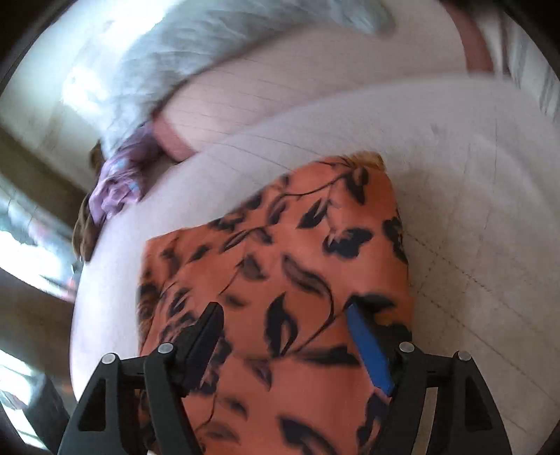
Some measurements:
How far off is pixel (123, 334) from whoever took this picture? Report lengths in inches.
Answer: 11.1 in.
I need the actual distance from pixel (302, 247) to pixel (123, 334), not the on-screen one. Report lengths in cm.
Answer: 36.8 cm.
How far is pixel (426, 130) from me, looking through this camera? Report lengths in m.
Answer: 0.215 m.
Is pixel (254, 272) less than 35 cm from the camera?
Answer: Yes.
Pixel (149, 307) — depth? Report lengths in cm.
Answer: 17.6 cm.
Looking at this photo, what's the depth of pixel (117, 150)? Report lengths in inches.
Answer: 14.9 in.
